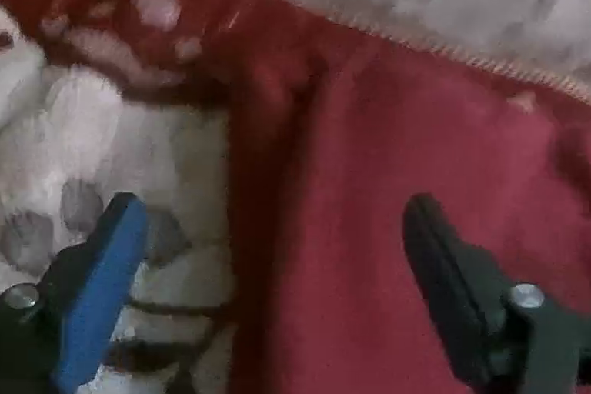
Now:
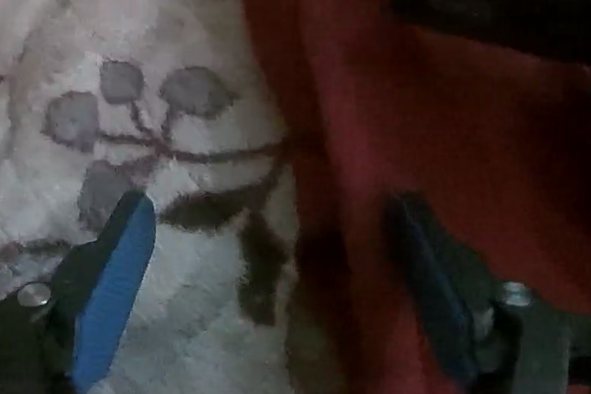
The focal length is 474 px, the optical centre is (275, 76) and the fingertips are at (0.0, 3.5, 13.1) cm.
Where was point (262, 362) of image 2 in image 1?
out of view
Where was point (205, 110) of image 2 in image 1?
[158, 255]
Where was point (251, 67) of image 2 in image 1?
[214, 215]
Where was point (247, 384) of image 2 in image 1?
out of view
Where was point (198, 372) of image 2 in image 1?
out of view
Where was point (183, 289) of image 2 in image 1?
out of view
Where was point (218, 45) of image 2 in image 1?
[186, 185]
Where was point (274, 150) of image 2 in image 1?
[215, 313]
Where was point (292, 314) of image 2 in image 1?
out of view
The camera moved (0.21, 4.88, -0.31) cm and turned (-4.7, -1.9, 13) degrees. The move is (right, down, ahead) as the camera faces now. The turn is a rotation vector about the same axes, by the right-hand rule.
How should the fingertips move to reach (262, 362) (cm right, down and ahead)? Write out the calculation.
Same point in image 1: out of view, so can't triangulate
Depth ~ 12.0 cm
Right of the camera ~ -0.4 cm
Down from the camera ~ 8.3 cm
From the fingertips = (right, down, depth) - fingertips = (-0.4, 8.3, 12.0) - (0.0, 3.5, 13.1) = (-0.4, 4.8, -1.1) cm
Is that point where the fingertips would close? no
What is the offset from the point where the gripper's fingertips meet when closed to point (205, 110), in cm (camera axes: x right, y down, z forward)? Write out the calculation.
Same point in image 1: (158, 255)
Lens distortion: too large to triangulate
Depth ~ 17.4 cm
Right of the camera = (x - centre x) * depth / focal length = (205 - 275) * 17.4 / 474 = -2.6 cm
Down from the camera = (y - centre y) * depth / focal length = (110 - 76) * 17.4 / 474 = 1.2 cm
From the fingertips = (right, down, depth) - fingertips = (-2.6, 1.2, 17.4) - (0.0, 3.5, 13.1) = (-2.6, -2.3, 4.3) cm
Is that point where the fingertips would close? no
